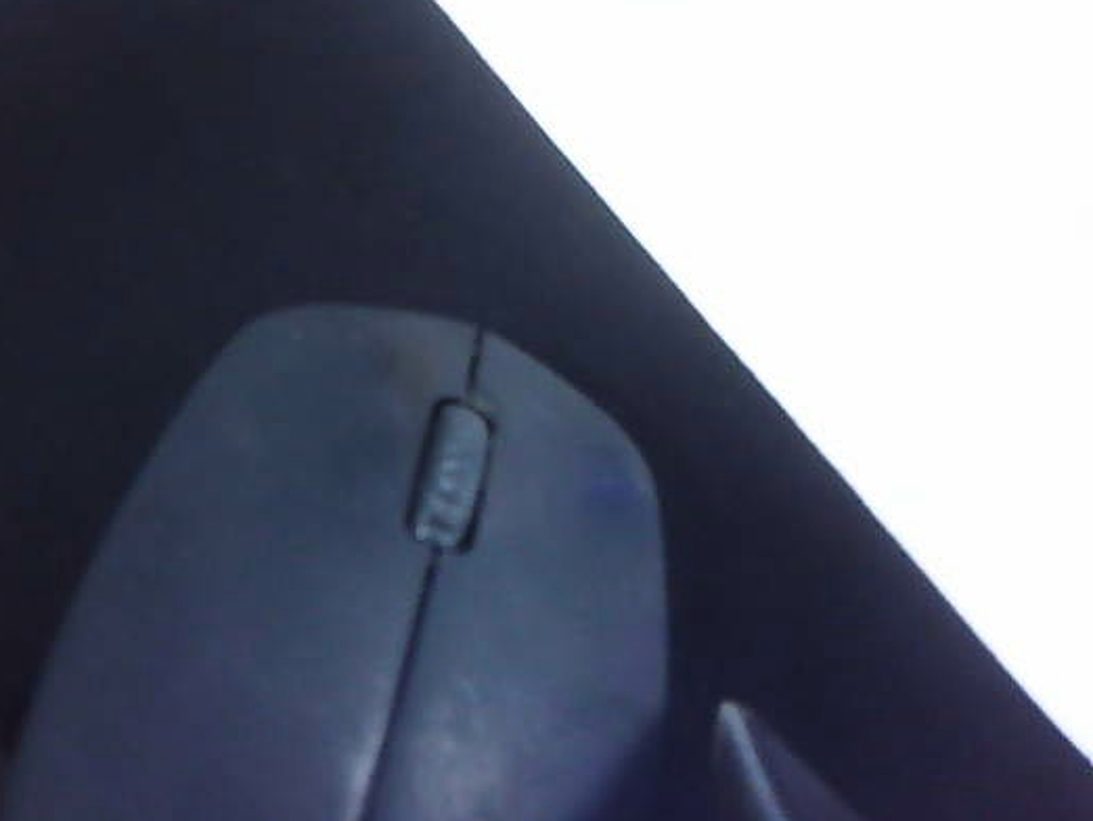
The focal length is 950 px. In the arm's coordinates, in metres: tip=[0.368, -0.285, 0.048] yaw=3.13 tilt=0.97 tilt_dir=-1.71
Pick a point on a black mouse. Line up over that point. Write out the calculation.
Black mouse: pixel (361, 612)
Going straight down, the gripper lands at: (347, 722)
Gap right in the picture ≈ 0.000 m
Gap up in the picture ≈ 0.009 m
Picture right, in the arm's axes = (cos(yaw), sin(yaw)) = (cos(3.13), sin(3.13)) = (-1.000, 0.012)
Picture up, in the arm's axes = (-sin(yaw), cos(yaw)) = (-0.012, -1.000)
Move = gap right * picture right + gap up * picture up = 0.000 * (-1.000, 0.012) + 0.009 * (-0.012, -1.000) = (0.000, -0.009) m
New position = tip + move = (0.368, -0.285) + (0.000, -0.009) = (0.368, -0.294) m
Distance to move = sqrt(0.000^2 + (-0.009)^2) = 0.009 m
Lined up before moving (within 0.02 m)? 0.009 < 0.02, so yes
